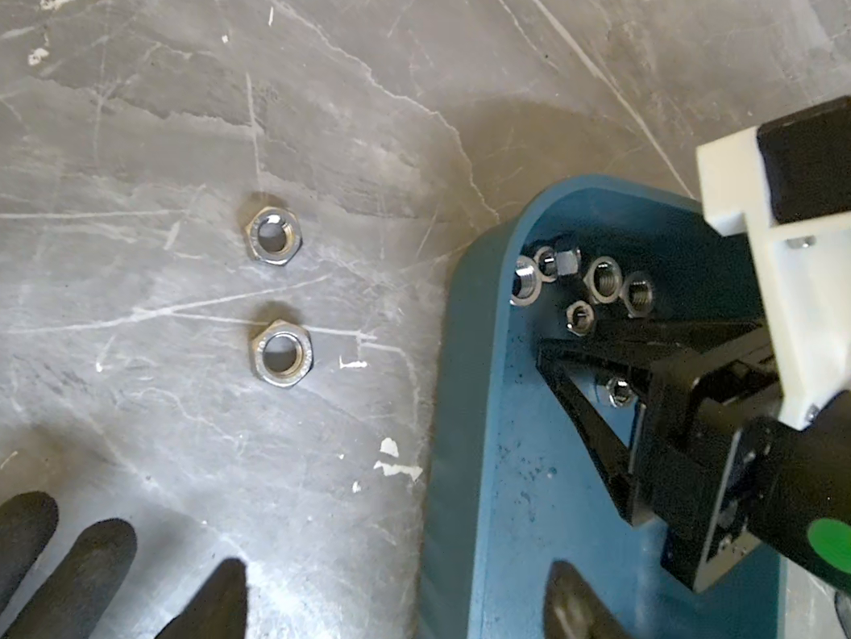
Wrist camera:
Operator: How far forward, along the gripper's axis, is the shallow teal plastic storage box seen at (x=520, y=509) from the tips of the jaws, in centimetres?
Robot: 12.7 centimetres
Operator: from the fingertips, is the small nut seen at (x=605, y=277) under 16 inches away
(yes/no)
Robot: Yes
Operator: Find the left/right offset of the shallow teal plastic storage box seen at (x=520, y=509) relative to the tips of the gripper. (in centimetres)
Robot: 6.6 centimetres right
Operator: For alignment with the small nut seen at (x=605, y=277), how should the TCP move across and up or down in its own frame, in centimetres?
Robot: 11.5 centimetres right, then 3.6 centimetres down
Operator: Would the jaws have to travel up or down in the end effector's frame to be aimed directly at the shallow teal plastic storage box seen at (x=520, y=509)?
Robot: Down
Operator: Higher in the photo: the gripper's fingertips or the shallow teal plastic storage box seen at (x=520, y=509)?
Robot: The shallow teal plastic storage box seen at (x=520, y=509)
